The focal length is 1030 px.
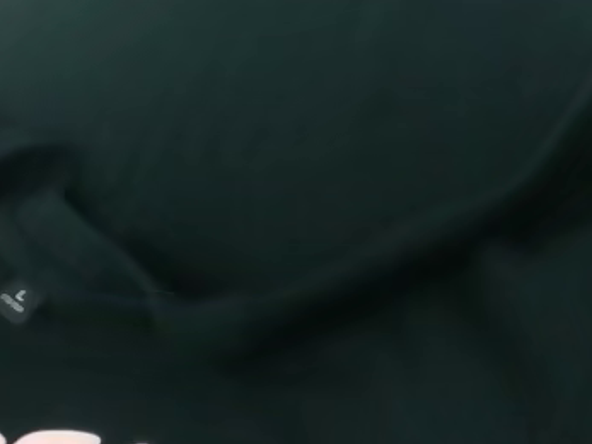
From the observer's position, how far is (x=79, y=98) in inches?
16.85

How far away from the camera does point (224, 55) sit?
0.394 metres

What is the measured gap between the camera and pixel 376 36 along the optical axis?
0.358 m

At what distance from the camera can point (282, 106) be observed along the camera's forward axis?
36.2 centimetres

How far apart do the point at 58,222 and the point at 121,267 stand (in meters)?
0.043

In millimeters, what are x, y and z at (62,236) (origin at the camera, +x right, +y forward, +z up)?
(-85, 379, -5)

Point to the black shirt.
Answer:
(386, 86)

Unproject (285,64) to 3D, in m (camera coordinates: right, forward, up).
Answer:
(-0.004, 0.372, 0.057)

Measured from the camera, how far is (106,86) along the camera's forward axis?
0.423m

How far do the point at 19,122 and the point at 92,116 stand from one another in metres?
0.042

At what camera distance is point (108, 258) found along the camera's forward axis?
0.360 m

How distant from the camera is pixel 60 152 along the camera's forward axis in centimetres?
41.2

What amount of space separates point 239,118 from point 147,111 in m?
0.048

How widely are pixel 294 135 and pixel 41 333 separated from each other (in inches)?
4.37

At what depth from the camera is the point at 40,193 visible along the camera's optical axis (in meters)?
0.401
